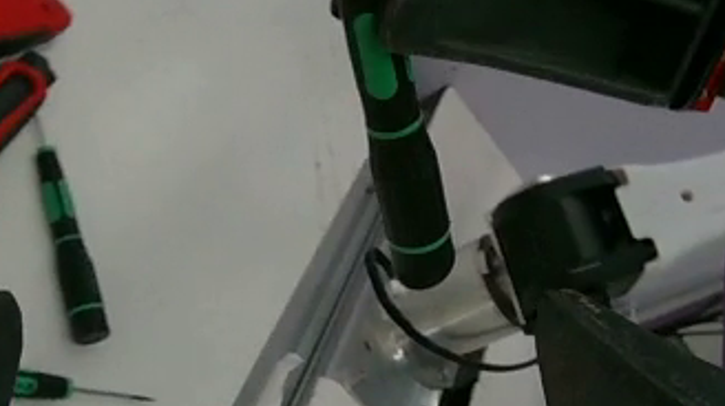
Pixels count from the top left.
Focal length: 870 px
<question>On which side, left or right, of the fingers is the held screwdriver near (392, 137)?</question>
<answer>right</answer>
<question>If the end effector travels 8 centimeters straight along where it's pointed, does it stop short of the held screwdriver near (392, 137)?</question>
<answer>no</answer>
